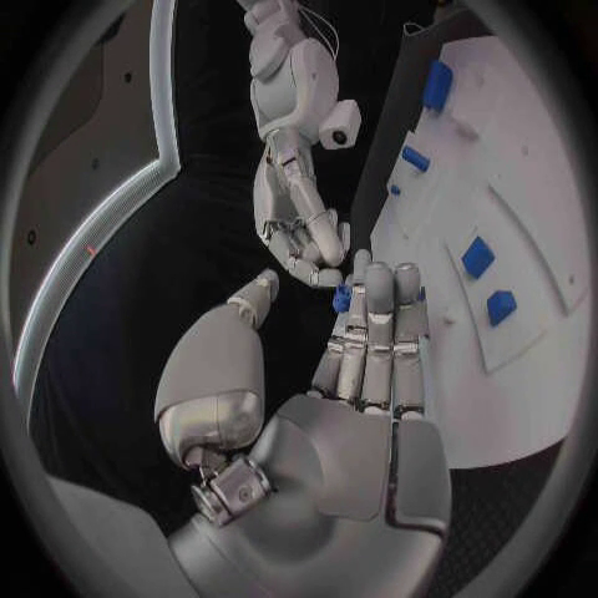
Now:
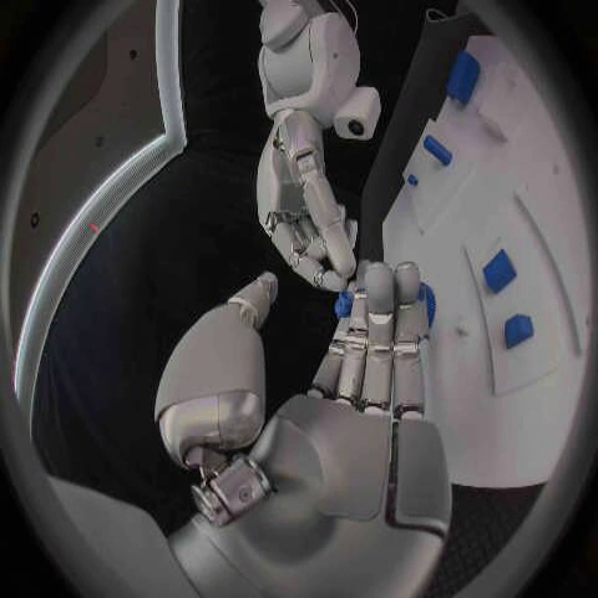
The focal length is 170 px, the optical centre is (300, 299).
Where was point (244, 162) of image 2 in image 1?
[237, 185]
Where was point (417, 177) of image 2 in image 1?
[400, 187]
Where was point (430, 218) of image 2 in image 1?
[412, 223]
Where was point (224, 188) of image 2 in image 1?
[218, 211]
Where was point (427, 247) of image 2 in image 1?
[412, 250]
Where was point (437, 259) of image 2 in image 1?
[421, 259]
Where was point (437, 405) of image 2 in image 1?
[431, 392]
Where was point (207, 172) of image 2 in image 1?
[201, 196]
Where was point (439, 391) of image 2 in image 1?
[431, 379]
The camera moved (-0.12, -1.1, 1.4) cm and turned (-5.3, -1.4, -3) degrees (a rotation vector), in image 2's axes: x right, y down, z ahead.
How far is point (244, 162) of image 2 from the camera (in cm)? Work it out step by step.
Same point in image 1: (237, 185)
Lens distortion: too large to triangulate
Estimated depth ≈ 134.1 cm
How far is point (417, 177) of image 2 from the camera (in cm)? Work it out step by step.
Same point in image 1: (400, 187)
Lens distortion: too large to triangulate
Estimated depth ≈ 21.0 cm
